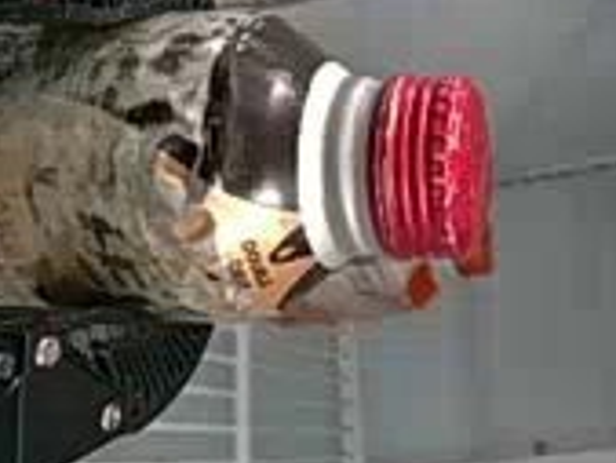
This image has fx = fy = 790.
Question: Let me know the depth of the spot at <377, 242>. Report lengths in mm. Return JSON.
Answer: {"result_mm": 161}

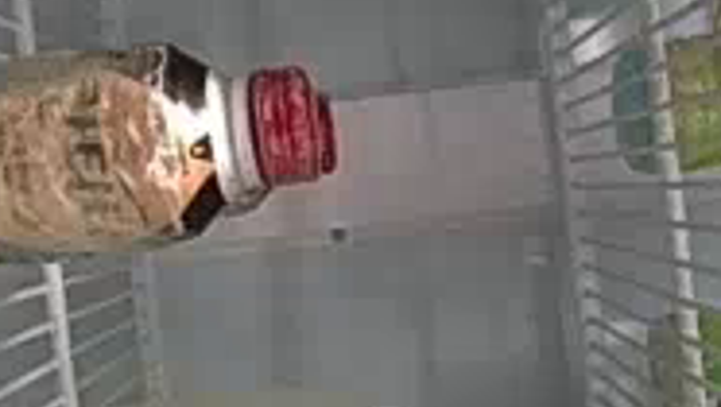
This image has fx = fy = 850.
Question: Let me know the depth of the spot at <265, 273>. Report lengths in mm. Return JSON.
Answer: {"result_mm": 554}

